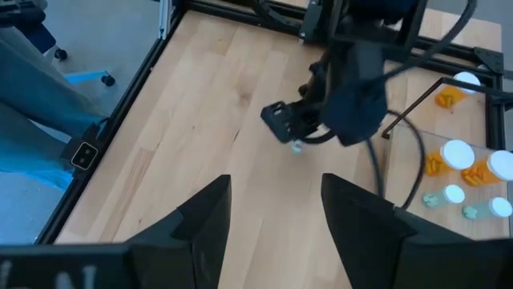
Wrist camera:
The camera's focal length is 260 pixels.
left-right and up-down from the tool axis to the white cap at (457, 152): Right 29.5cm, down 9.4cm.
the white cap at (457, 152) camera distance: 38.4cm.
